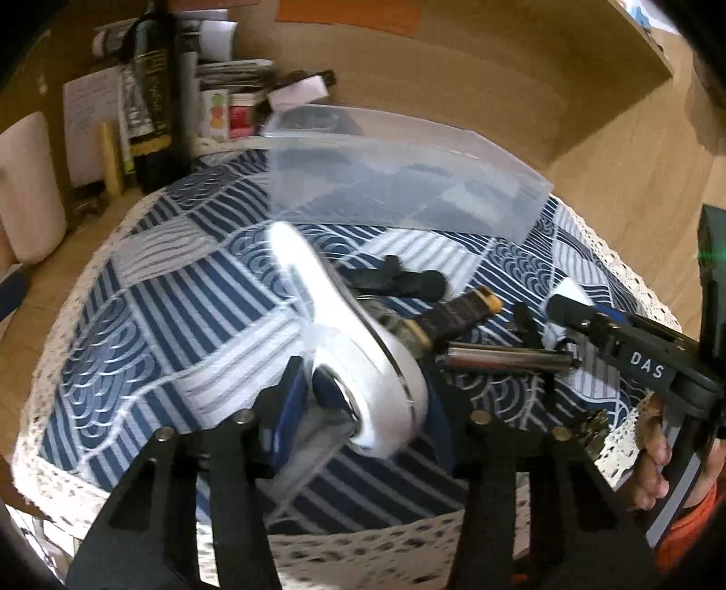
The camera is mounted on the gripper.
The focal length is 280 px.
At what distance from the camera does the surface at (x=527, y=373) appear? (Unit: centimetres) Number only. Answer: 13.8
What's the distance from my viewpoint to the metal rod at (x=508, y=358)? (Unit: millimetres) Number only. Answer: 135
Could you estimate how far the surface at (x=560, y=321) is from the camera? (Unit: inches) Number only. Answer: 6.1
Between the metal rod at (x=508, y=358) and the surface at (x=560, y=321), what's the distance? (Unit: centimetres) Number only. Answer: 6.2
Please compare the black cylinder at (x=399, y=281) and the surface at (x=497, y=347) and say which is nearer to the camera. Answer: surface at (x=497, y=347)
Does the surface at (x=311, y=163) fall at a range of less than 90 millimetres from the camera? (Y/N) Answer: N.
